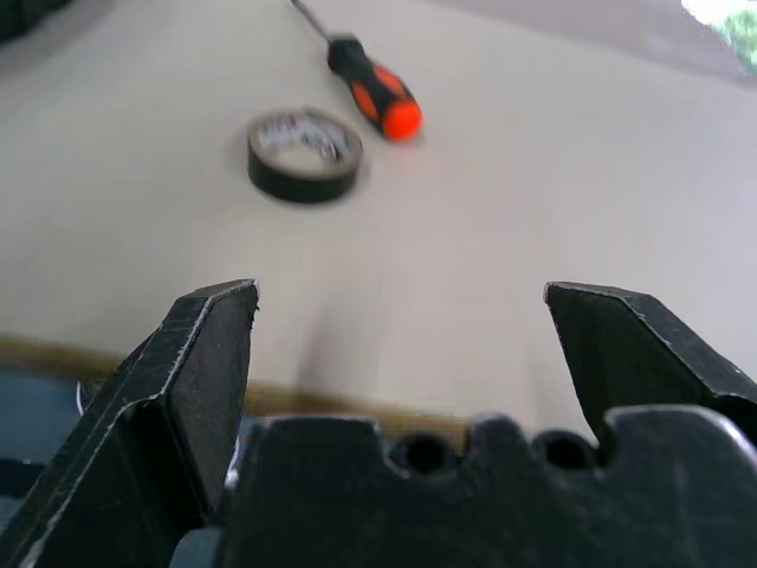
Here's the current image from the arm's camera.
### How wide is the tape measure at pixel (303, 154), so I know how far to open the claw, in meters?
0.049 m

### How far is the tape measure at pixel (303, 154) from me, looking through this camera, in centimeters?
20.5 cm

